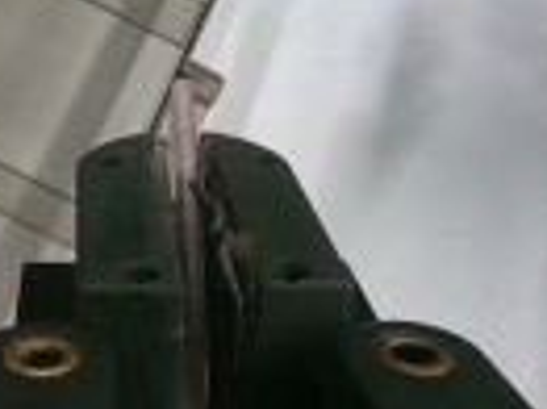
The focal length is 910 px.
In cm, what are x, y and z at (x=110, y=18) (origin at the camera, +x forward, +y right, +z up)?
(28.4, -5.2, 5.9)

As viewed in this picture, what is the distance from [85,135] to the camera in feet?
0.848

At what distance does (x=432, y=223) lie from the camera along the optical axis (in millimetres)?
288

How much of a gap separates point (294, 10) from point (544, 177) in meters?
0.097

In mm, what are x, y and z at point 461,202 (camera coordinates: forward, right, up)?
(297, 56, 1)

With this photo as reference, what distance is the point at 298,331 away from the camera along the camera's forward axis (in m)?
0.072

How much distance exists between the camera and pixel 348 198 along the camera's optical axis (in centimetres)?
28.1

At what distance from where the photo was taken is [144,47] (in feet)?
0.930

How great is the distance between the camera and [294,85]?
0.975ft

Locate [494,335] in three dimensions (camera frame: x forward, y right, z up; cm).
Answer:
(27.5, 6.0, -3.7)

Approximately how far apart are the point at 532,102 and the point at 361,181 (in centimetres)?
8.1

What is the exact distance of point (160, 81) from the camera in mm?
278

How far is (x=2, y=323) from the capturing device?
220mm

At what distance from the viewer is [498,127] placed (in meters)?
0.320
